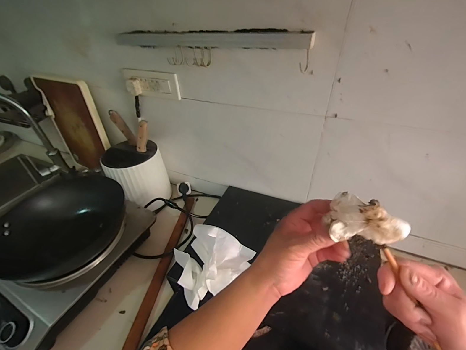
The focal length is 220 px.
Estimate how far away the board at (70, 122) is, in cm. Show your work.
Opposite edges: (56, 77), (96, 169)
Actual size: about 39.8 cm
Apparent size = sqrt((96 - 56)^2 + (169 - 77)^2) = 100 px
Distance from the camera = focal length * actual size / apparent size = 220 * 39.8 / 100 = 87.6 cm
